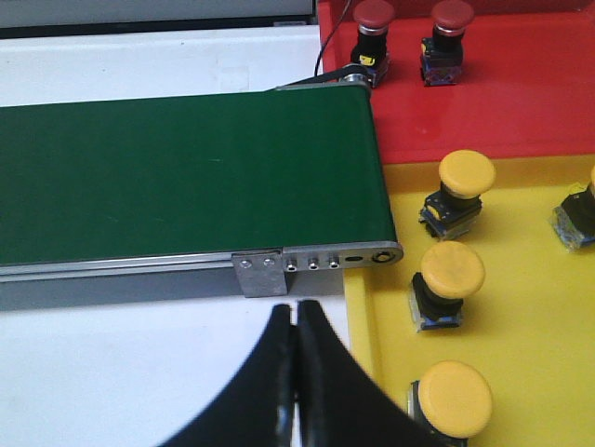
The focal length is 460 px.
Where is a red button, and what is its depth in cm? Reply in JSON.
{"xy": [381, 16], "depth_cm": 41.9}
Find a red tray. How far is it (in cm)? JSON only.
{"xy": [522, 101], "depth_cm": 45.6}
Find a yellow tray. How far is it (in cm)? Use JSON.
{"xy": [525, 332], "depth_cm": 33.2}
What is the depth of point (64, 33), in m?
0.55
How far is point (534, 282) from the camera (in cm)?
35.3
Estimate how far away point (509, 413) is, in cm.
30.4
